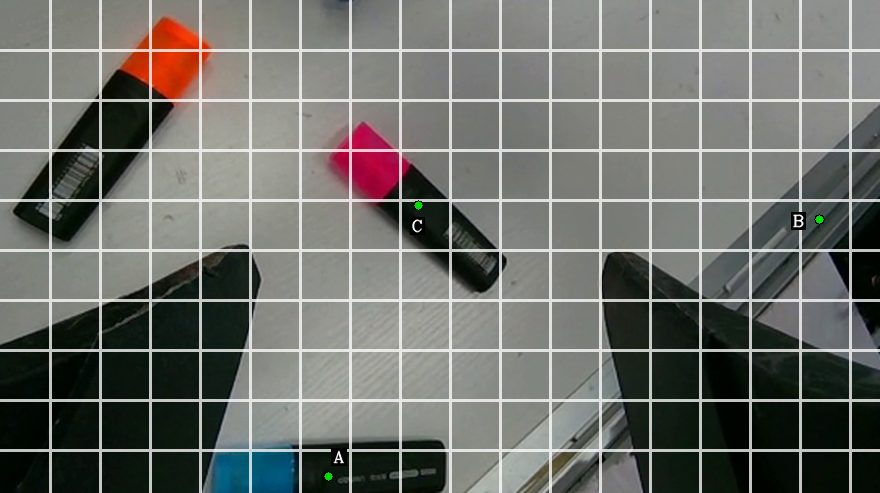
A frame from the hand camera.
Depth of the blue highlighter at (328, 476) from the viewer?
27.6 cm
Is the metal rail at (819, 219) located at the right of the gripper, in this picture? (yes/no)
Yes
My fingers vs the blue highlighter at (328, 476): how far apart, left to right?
Left: 4.7 cm
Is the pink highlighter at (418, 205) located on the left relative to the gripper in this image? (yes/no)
Yes
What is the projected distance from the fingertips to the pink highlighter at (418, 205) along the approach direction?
11.3 cm
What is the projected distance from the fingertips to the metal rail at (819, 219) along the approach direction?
19.0 cm
